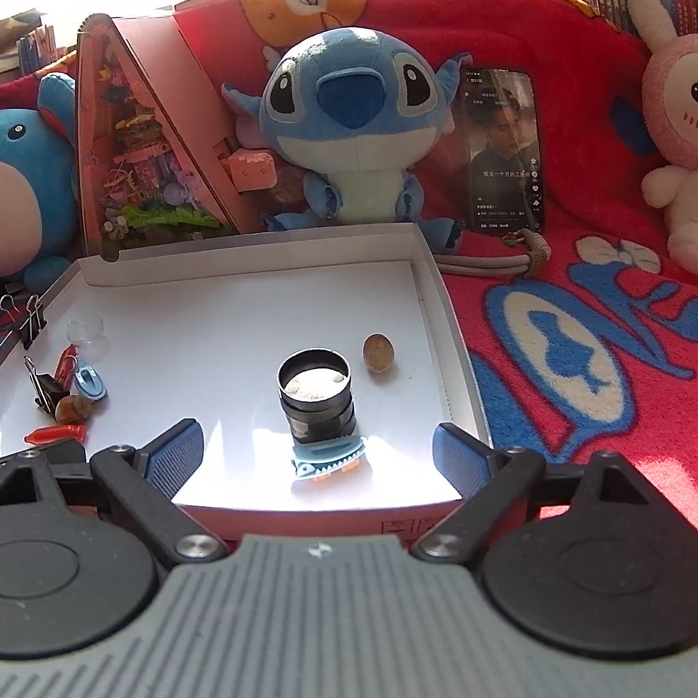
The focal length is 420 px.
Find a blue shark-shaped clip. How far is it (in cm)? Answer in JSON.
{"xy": [326, 459], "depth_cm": 18.0}
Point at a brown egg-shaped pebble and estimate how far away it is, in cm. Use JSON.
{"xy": [378, 353], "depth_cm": 22.7}
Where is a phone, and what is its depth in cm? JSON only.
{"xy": [502, 151], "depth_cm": 34.1}
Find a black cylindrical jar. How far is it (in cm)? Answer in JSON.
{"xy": [316, 396], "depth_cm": 18.2}
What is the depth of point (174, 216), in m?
0.34
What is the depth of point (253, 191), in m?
0.35
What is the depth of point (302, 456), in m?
0.18
